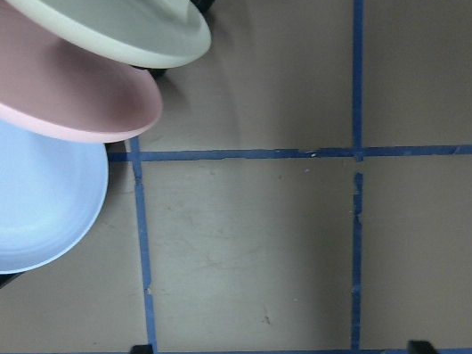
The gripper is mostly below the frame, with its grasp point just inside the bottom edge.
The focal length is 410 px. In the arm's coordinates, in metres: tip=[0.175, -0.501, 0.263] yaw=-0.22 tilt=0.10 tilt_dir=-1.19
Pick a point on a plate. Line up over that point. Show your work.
Plate: at (31, 189)
Where the gripper would land: (242, 208)
Gap right in the picture ≈ -0.211 m
Gap up in the picture ≈ 0.027 m
Picture right, in the arm's axes = (cos(yaw), sin(yaw)) = (cos(-0.22), sin(-0.22)) = (0.976, -0.218)
Picture up, in the arm's axes = (-sin(yaw), cos(yaw)) = (0.218, 0.976)
Move = gap right * picture right + gap up * picture up = -0.211 * (0.976, -0.218) + 0.027 * (0.218, 0.976) = (-0.200, 0.072) m
Target = tip + move = (0.175, -0.501) + (-0.200, 0.072) = (-0.025, -0.429) m
Length of the move = sqrt((-0.200)^2 + 0.072^2) = 0.213 m
Already lined up (within 0.02 m)? 0.213 >= 0.02, so no
